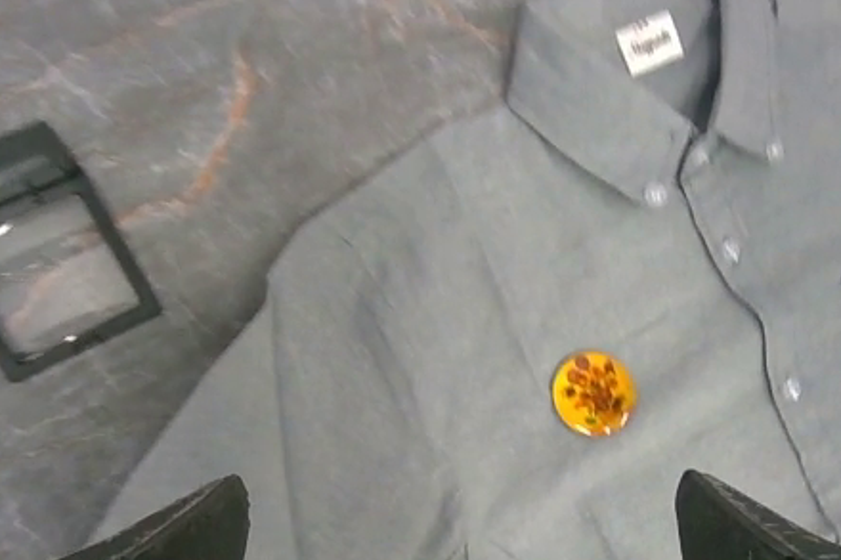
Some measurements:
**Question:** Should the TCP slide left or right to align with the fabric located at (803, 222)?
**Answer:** From what I can see, right.

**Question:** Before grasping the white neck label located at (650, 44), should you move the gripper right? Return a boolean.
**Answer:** true

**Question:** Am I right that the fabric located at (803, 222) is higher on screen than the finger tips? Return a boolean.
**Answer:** True.

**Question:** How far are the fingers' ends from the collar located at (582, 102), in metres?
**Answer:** I'd put it at 0.300 metres.

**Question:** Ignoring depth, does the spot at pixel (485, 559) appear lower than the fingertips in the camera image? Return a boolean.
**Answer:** True.

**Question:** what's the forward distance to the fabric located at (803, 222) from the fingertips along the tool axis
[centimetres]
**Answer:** Close to 26.9 centimetres.

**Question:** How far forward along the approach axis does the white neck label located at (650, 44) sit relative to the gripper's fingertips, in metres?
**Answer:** Roughly 0.332 metres ahead of the tips.

